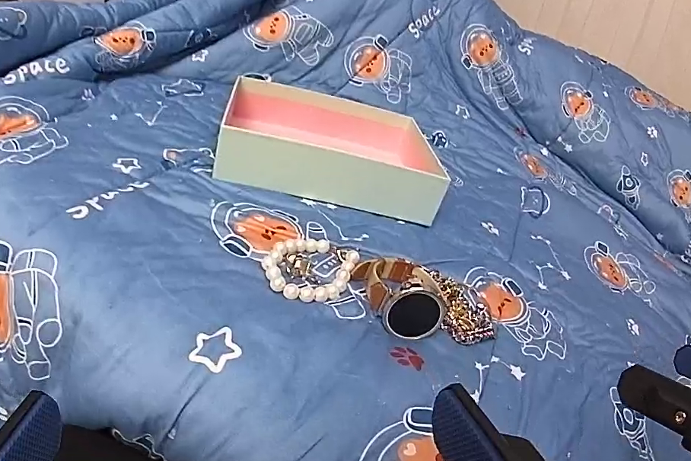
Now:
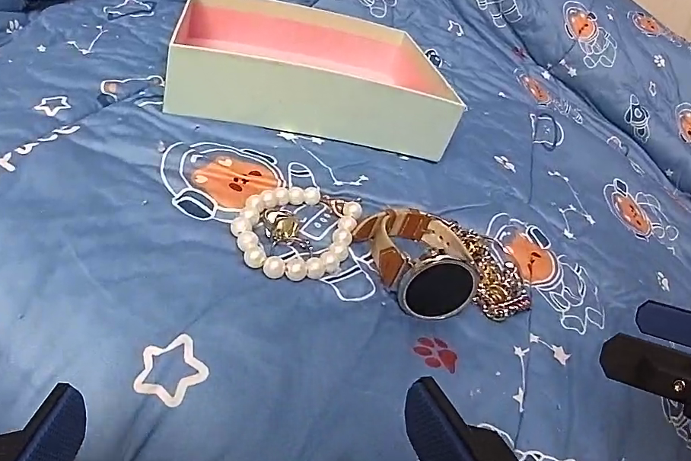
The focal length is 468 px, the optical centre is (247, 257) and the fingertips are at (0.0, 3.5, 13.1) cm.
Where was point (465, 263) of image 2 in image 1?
[433, 295]
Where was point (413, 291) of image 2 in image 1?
[393, 314]
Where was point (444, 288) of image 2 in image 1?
[417, 313]
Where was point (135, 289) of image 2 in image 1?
[192, 296]
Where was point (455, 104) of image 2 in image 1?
[442, 180]
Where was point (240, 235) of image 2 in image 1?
[268, 268]
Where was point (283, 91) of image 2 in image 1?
[307, 167]
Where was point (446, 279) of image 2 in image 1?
[418, 306]
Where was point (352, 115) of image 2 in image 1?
[361, 187]
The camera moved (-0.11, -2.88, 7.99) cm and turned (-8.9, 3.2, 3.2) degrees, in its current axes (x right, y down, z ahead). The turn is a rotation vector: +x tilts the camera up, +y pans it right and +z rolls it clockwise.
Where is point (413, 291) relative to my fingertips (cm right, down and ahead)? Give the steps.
Match in image 1: (393, 314)
Lens distortion: small
With the camera's turn undone = (393, 314) rotated by (8.9, -3.2, -3.2) degrees = (365, 233)
Parallax in y = 233 − 291 = -58 px
Pixels from centre = 233 − 257 = -24 px
Depth = (focal length × move down − pixels from centre × move ahead) ÷ parallax = (468 × (-2.88) − (-24) × 7.99) ÷ (-58) = (-1347.84 − (-191.76)) ÷ (-58) = -1156.08 ÷ (-58) = 19.9 cm
Right of the camera ≈ 7.4 cm
Down from the camera ≈ 1.5 cm
From the fingertips = (right, down, depth) − fingertips = (7.4, 1.5, 19.9) − (0.0, 3.5, 13.1) = (7.4, -2.0, 6.8) cm
Between the fingers? no
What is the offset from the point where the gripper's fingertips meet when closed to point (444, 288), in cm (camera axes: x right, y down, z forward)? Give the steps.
Match in image 1: (417, 313)
Lens distortion: small
With the camera's turn undone = (417, 313) rotated by (8.9, -3.2, -3.2) degrees = (388, 231)
Parallax in y = 231 − 288 = -57 px
Pixels from centre = 231 − 257 = -26 px
Depth = (focal length × move down − pixels from centre × move ahead) ÷ parallax = (468 × (-2.88) − (-26) × 7.99) ÷ (-57) = (-1347.84 − (-207.74)) ÷ (-57) = -1140.1 ÷ (-57) = 20.0 cm
Right of the camera ≈ 9.0 cm
Down from the camera ≈ 1.4 cm
From the fingertips = (right, down, depth) − fingertips = (9.0, 1.4, 20.0) − (0.0, 3.5, 13.1) = (9.0, -2.1, 6.9) cm
Between the fingers? no
